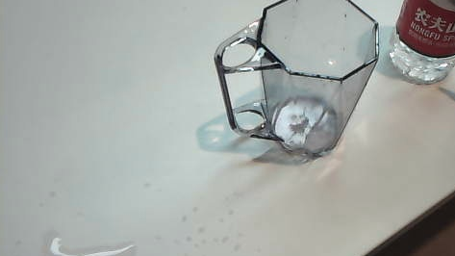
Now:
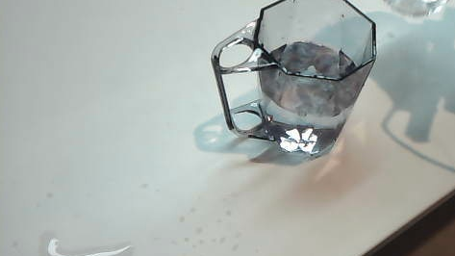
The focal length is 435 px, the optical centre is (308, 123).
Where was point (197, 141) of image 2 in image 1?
[199, 141]
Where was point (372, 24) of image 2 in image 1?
[375, 23]
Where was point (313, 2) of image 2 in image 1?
[315, 1]
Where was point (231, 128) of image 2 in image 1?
[233, 128]
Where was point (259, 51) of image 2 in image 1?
[262, 50]
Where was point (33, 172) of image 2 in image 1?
[35, 171]
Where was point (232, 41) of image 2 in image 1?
[235, 41]
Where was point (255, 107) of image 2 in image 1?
[257, 106]
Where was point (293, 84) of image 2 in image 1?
[296, 83]
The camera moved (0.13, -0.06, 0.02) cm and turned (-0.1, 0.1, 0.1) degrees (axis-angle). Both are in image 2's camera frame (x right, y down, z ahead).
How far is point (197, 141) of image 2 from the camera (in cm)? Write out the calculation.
In image 1: (199, 141)
Lens distortion: small
Without the rotation = (199, 141) rotated by (0.1, -0.1, -0.1) degrees = (198, 140)
Disparity in x = 198 − 197 = 1 px, too small to triangulate
Depth by eye ≈ 34.7 cm
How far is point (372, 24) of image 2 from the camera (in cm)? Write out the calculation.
In image 1: (375, 23)
Lens distortion: small
Without the rotation = (375, 23) rotated by (0.1, -0.1, -0.1) degrees = (374, 22)
Disparity in x = 374 − 372 = 2 px, too small to triangulate
Depth by eye ≈ 29.2 cm
